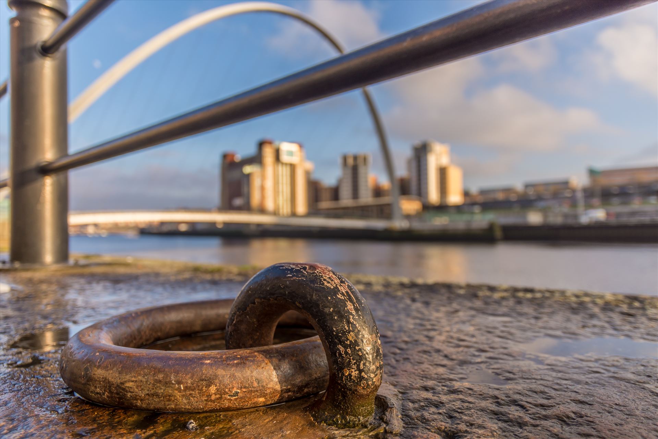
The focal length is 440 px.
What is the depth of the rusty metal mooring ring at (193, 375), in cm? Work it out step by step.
Opposite edges: (60, 370), (323, 348)
Real span: about 19.3 cm
Apparent span = sqrt((323 - 60)^2 + (370 - 348)^2) = 264 px
Distance from the camera = focal length * real span / apparent span = 440 * 19.3 / 264 = 32.2 cm
